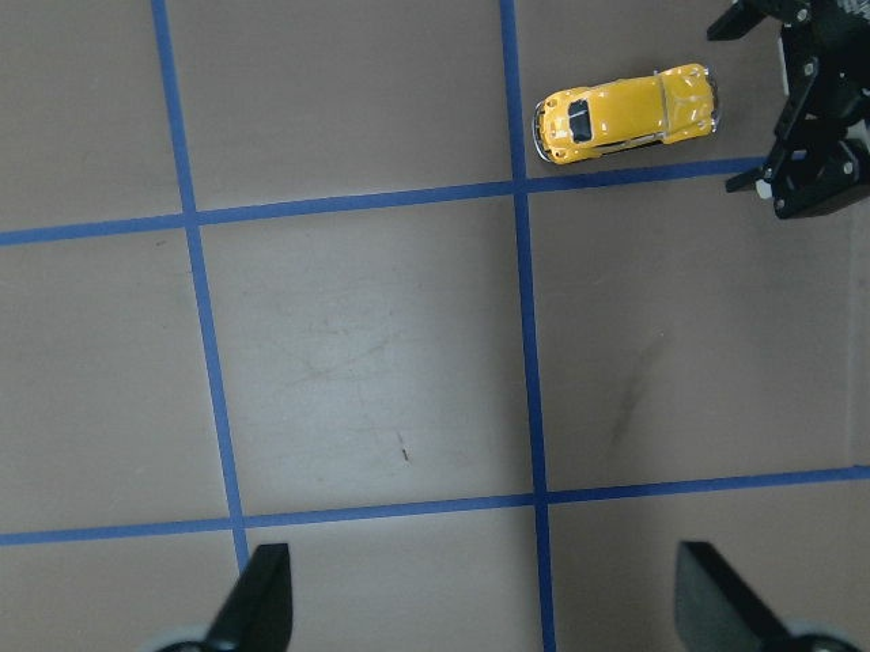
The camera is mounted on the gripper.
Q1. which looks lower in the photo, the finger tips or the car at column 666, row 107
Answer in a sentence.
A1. The finger tips are lower in the photo.

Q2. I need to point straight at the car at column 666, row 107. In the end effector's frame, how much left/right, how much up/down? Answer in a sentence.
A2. Aligning the claw with the car at column 666, row 107 in the gripper frame takes 5.4 in right and 6.9 in up.

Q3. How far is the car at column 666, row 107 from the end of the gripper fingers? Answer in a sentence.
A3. Right now, the car at column 666, row 107 is 13.8 in from the gripper tips.

